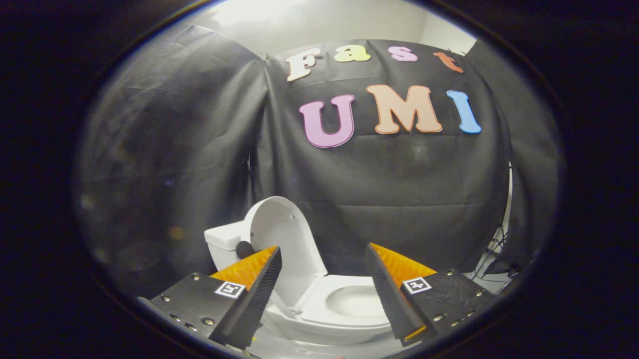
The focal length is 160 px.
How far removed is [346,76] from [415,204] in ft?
3.022

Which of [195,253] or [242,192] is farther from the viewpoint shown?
[242,192]

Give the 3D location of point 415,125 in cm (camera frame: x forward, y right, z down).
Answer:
(67.9, 46.5, -34.7)

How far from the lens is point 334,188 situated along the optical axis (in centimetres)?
86.3

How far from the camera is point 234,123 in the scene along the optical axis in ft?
2.778

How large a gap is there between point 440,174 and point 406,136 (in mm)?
273

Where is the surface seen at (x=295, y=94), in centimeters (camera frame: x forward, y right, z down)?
(91.1, -17.8, -68.5)

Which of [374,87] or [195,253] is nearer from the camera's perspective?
[195,253]

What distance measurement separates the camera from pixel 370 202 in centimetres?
80.3

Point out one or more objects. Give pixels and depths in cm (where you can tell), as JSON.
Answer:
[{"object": "black cloth wall", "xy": [399, 200], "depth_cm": 74.7}, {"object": "white tank", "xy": [225, 245]}, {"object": "small white toilet", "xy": [320, 304], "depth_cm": 42.9}, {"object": "seat", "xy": [349, 318]}]

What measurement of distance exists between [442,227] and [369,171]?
20.53 inches

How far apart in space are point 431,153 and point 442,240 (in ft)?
1.730

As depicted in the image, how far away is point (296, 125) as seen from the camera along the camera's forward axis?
3.022 feet

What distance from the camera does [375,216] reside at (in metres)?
0.797

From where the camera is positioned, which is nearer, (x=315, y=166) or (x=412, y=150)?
(x=412, y=150)

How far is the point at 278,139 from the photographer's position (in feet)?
3.085

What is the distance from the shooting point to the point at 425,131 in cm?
66.2

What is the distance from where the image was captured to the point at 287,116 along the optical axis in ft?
3.059
